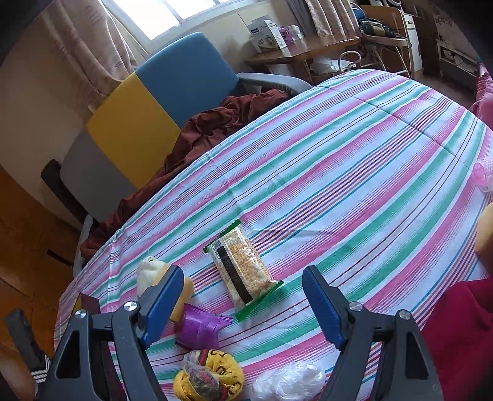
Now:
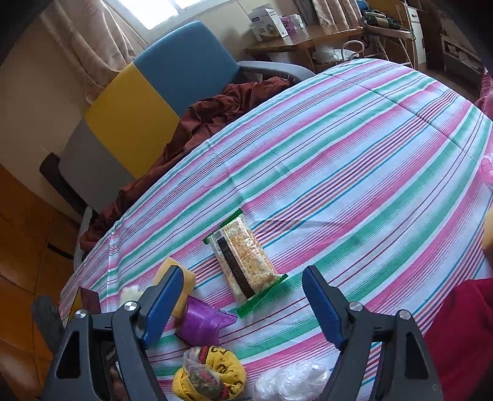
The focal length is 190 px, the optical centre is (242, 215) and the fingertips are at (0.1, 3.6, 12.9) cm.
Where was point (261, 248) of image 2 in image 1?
[258, 256]
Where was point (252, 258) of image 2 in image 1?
[250, 266]
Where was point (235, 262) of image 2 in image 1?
[234, 270]
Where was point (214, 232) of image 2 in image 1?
[214, 242]
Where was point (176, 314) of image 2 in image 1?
[175, 319]
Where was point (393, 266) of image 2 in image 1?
[385, 272]
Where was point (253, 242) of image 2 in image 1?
[251, 251]
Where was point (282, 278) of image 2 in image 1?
[278, 284]
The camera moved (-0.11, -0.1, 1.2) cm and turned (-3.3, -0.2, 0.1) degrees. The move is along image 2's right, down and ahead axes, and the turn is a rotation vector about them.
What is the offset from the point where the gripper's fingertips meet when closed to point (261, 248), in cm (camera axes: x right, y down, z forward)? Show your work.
In image 1: (258, 256)
Lens distortion: small
Corrected for the turn = (258, 256) rotated by (3.3, 0.2, -0.1) degrees = (259, 245)
Disparity in y = 245 - 248 = -3 px, too small to triangulate
Depth ~ 19.8 cm
Right of the camera = (x - centre x) * depth / focal length = (261 - 242) * 19.8 / 190 = 2.0 cm
Down from the camera = (y - centre y) * depth / focal length = (248 - 215) * 19.8 / 190 = 3.4 cm
From the fingertips = (right, down, depth) - fingertips = (2.0, 3.4, 19.8) - (0.1, 3.6, 12.9) = (1.9, -0.2, 6.9) cm
Between the fingers? no
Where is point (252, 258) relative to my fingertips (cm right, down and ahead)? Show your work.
In image 1: (250, 266)
Lens distortion: small
Corrected for the turn = (250, 266) rotated by (3.3, 0.2, -0.1) degrees = (251, 254)
Disparity in y = 254 - 258 = -4 px, too small to triangulate
Depth ~ 18.9 cm
Right of the camera = (x - centre x) * depth / focal length = (252 - 242) * 18.9 / 190 = 1.0 cm
Down from the camera = (y - centre y) * depth / focal length = (258 - 215) * 18.9 / 190 = 4.3 cm
From the fingertips = (right, down, depth) - fingertips = (1.0, 4.3, 18.9) - (0.1, 3.6, 12.9) = (0.9, 0.7, 6.0) cm
Between the fingers? no
